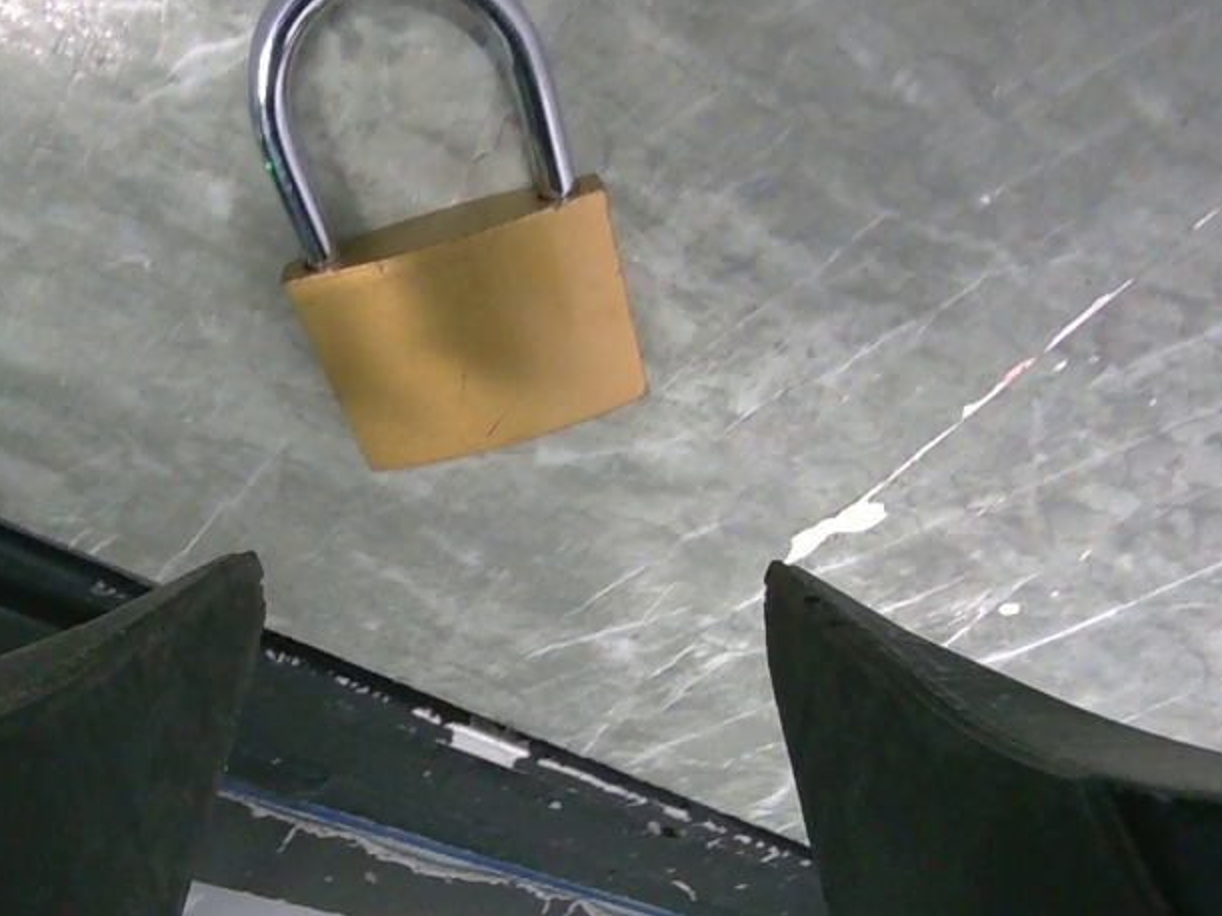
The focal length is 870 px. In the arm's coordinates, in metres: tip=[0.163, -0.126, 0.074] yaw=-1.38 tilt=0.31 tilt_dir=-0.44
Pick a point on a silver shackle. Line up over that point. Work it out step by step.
Silver shackle: pixel (285, 165)
Where the gripper would land: (475, 417)
Offset right in the image ≈ -0.033 m
Offset up in the image ≈ 0.053 m
Image right, in the arm's axes = (cos(yaw), sin(yaw)) = (cos(-1.38), sin(-1.38)) = (0.190, -0.982)
Image up, in the arm's axes = (-sin(yaw), cos(yaw)) = (0.982, 0.190)
Move = offset right × image right + offset up × image up = -0.033 × (0.190, -0.982) + 0.053 × (0.982, 0.190) = (0.046, 0.042) m
Goal = tip + move = (0.163, -0.126) + (0.046, 0.042) = (0.209, -0.084) m
Distance to move = √(0.046² + 0.042²) = 0.062 m
Lined up before the move (within 0.02 m)? 0.062 ≥ 0.02, so no
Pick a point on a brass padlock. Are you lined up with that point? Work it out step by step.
Brass padlock: pixel (463, 309)
Where the gripper would land: (475, 417)
Offset right in the image ≈ -0.002 m
Offset up in the image ≈ 0.027 m
Image right, in the arm's axes = (cos(yaw), sin(yaw)) = (cos(-1.38), sin(-1.38)) = (0.190, -0.982)
Image up, in the arm's axes = (-sin(yaw), cos(yaw)) = (0.982, 0.190)
Move = offset right × image right + offset up × image up = -0.002 × (0.190, -0.982) + 0.027 × (0.982, 0.190) = (0.026, 0.007) m
Goal = tip + move = (0.163, -0.126) + (0.026, 0.007) = (0.189, -0.119) m
Distance to move = √(0.026² + 0.007²) = 0.027 m
Lined up (within 0.02 m)? 0.027 ≥ 0.02, so no
